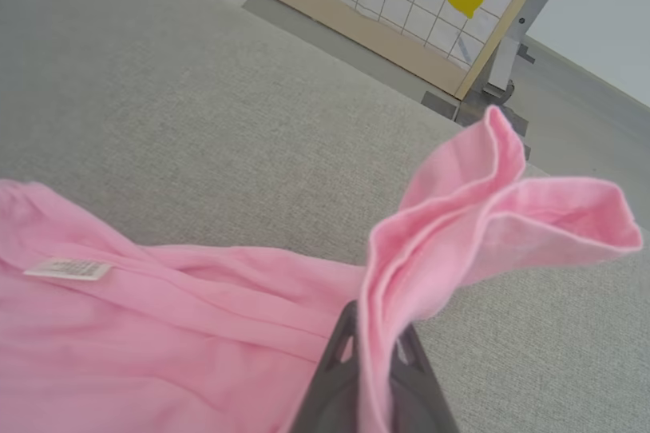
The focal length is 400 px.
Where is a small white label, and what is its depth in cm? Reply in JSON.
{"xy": [73, 269], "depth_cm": 17.2}
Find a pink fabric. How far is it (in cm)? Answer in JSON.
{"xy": [73, 407], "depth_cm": 15.8}
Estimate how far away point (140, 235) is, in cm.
21.6
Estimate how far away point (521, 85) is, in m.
0.901
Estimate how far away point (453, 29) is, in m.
0.704
